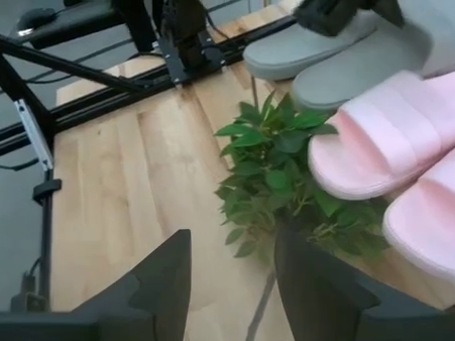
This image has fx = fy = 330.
Query: After a 180-degree roll of the camera about its lens axis, is the resting grey slide at 452,35 pictured to the left or right of the plant at 270,192?
A. right B. left
Result: B
Query: If the photo were rotated 180 degrees, would the plant at 270,192 be to the left or right of the resting grey slide at 452,35?
A. right B. left
Result: A
Query: Rotating the picture 90 degrees counterclockwise, which would sit farther left, the plant at 270,192 or the resting grey slide at 452,35?
A. the plant B. the resting grey slide
Result: B
